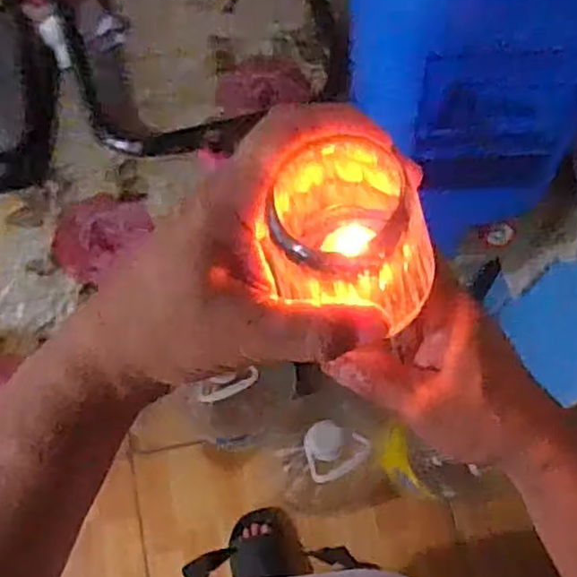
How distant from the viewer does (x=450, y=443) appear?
1.073ft

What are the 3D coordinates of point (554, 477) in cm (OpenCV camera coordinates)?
(13.0, 9.4, 32.3)

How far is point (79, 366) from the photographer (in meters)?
0.281

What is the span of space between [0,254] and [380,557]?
957 millimetres

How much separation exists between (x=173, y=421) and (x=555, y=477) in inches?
46.27

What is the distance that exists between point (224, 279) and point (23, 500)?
0.400 ft

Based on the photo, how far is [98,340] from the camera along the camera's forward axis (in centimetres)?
28.0

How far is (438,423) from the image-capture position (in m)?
0.325

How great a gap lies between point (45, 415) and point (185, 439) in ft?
3.864

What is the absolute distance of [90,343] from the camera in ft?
0.921

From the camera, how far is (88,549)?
4.396ft

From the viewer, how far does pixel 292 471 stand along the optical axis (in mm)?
1313

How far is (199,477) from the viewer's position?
1401mm

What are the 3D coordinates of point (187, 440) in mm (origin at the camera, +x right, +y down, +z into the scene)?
(-207, 325, 1419)

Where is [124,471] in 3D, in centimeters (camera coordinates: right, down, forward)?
(-33.3, 38.4, 139.5)

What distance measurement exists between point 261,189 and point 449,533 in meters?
1.217

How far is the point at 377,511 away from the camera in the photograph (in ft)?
4.476

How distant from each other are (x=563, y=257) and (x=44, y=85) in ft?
2.150
